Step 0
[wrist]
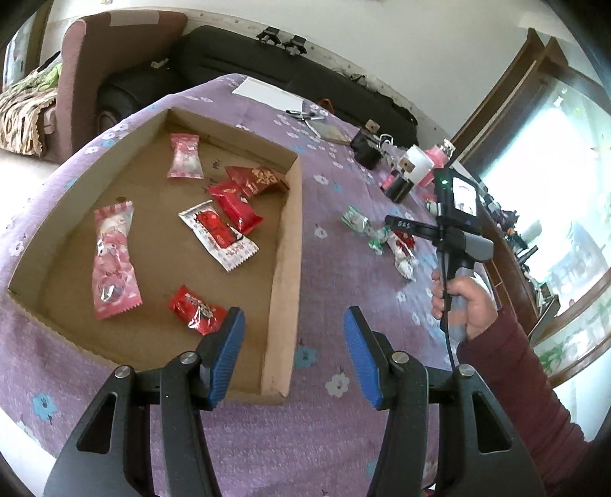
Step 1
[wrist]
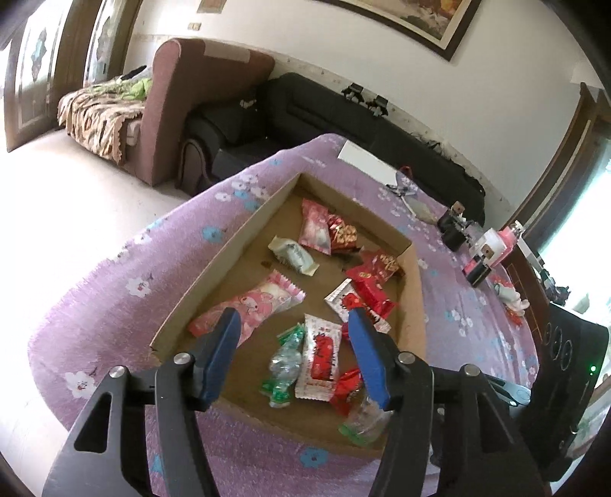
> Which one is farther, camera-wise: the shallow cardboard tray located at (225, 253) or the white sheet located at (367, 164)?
The white sheet.
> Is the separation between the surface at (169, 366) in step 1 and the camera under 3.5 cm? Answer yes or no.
No.
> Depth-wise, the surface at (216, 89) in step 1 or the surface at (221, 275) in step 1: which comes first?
The surface at (221, 275) in step 1.
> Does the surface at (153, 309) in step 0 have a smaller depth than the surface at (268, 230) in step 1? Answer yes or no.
Yes.
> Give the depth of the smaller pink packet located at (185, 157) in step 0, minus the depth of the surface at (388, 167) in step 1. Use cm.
-44.3 cm.
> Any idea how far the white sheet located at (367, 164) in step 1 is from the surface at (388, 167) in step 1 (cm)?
11.8 cm.
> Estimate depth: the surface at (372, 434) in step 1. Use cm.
14.0 cm.
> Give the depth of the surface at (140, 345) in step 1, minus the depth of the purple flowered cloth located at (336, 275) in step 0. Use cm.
-13.1 cm.
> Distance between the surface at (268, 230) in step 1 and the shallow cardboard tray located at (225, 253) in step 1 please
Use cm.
8.9 cm.
